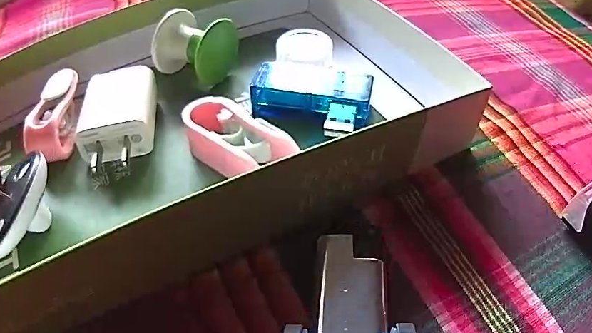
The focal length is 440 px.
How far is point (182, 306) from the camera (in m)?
0.13
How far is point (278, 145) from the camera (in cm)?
15.9
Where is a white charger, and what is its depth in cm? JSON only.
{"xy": [118, 111], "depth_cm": 15.7}
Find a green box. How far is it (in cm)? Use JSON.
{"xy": [102, 256], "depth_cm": 10.9}
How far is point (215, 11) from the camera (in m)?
0.22
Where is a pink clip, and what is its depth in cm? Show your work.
Pixel: (232, 143)
Opposite edges: (217, 170), (249, 115)
Size in the image = √((249 - 217)² + (170 - 115)²) = 64 px
Physical size ≈ 2.4 cm
Distance = focal length · physical size / size in the image = 440 · 2.4 / 64 = 16.5 cm
